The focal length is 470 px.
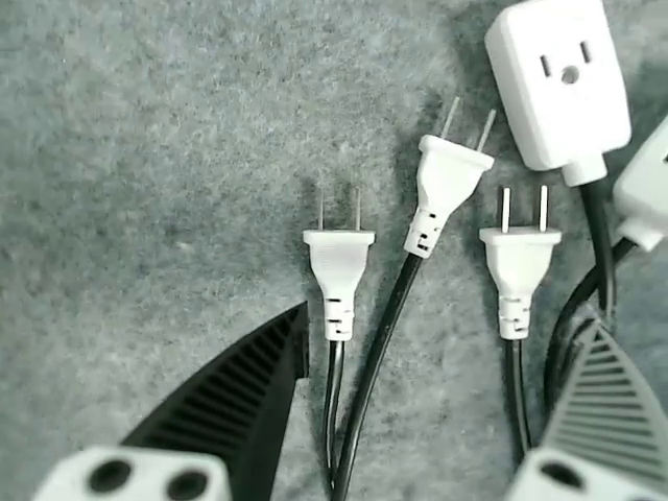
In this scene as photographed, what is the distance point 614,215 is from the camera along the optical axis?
157 mm

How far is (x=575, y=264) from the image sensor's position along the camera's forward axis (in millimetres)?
162

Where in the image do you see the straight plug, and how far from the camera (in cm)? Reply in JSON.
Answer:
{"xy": [520, 261], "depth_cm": 15.3}

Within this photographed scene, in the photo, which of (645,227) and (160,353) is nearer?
(645,227)

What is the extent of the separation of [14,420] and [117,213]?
0.094m

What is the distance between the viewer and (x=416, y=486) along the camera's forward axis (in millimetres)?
177

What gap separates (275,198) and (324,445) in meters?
0.092

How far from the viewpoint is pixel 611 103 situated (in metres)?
0.139

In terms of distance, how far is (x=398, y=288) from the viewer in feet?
0.531

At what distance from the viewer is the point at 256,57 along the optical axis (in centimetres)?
16.0

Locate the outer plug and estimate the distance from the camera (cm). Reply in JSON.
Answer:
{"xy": [338, 267], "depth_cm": 15.7}

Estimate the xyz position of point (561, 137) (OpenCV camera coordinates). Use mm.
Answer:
(67, -34, 140)

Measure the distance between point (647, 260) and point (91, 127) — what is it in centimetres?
19.7

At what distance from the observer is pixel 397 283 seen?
16.2 centimetres

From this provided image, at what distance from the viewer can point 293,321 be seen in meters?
0.121

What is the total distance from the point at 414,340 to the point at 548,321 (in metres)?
0.047

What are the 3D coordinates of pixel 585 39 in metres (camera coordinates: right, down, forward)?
(0.073, -0.062, 0.138)

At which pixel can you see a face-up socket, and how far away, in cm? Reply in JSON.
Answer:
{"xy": [559, 77], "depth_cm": 13.8}

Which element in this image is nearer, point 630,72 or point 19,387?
point 630,72

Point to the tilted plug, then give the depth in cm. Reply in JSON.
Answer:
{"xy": [450, 183], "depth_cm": 15.1}
